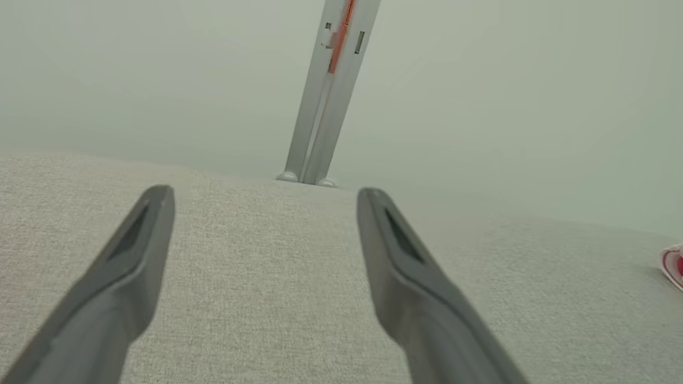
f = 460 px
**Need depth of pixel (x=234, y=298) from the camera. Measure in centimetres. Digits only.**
29.6

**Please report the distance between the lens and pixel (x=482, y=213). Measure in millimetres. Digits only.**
568

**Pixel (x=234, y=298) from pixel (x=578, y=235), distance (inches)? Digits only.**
17.4

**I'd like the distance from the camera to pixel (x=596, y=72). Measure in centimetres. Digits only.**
86.5

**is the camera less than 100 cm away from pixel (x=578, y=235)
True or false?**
True

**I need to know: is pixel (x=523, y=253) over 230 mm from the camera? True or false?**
True

